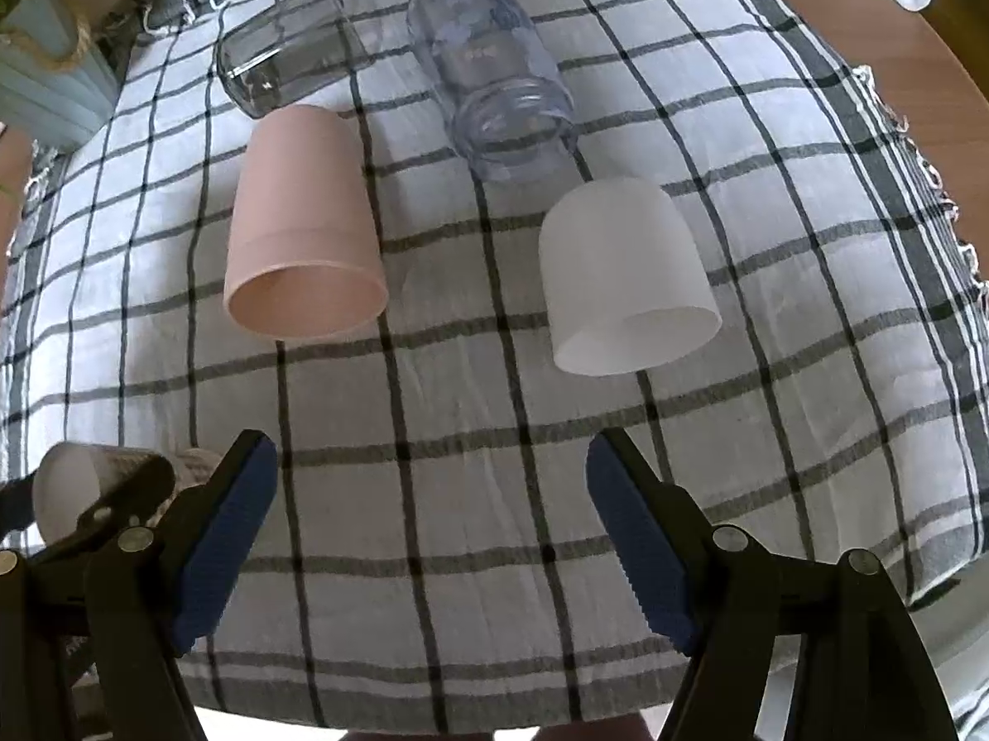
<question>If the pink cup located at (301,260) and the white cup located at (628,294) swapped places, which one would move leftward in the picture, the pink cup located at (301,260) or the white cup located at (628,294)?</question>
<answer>The white cup</answer>
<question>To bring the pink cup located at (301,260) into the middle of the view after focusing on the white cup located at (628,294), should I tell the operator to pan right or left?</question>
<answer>Left</answer>
